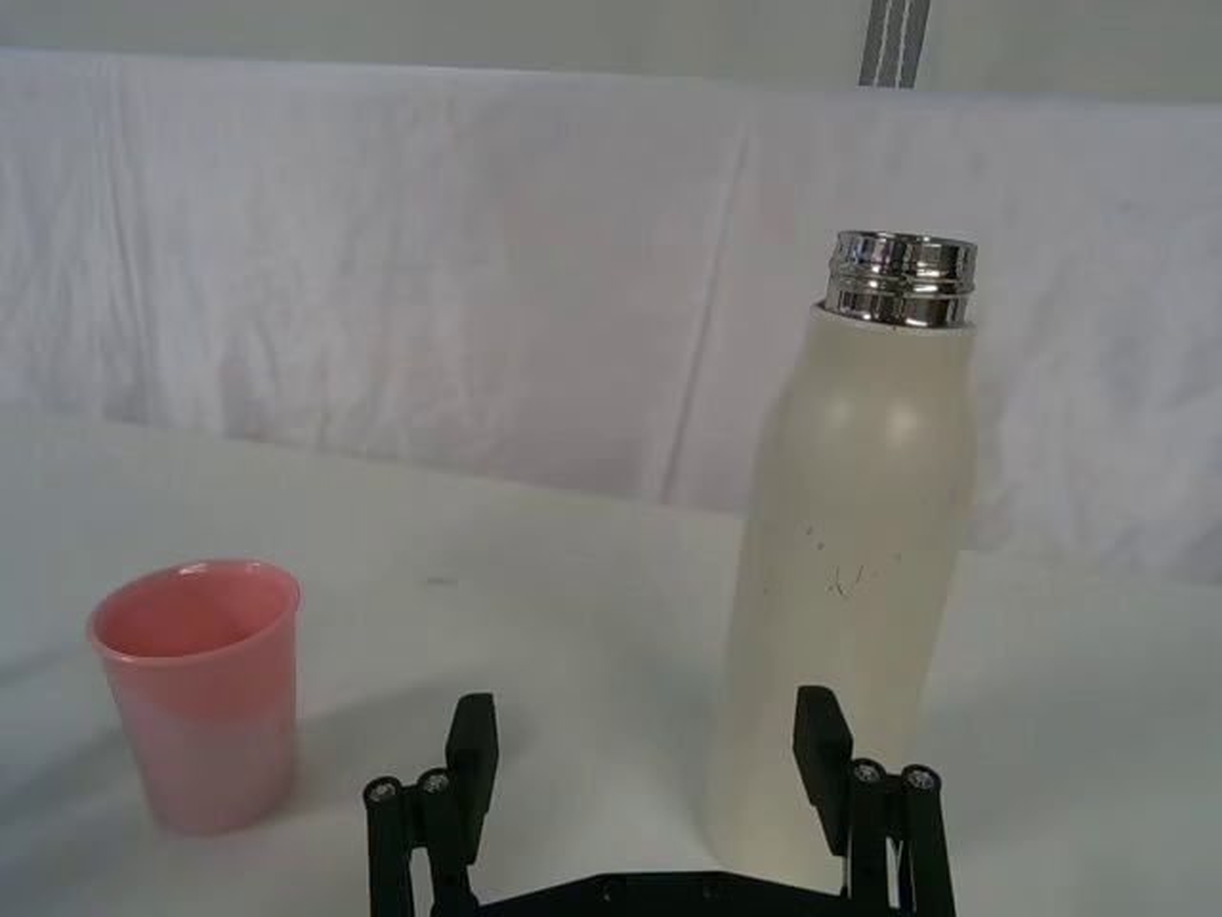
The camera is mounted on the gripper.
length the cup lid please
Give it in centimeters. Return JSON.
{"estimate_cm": 9.9}

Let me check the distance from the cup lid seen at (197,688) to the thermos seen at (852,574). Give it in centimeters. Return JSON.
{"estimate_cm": 21.4}

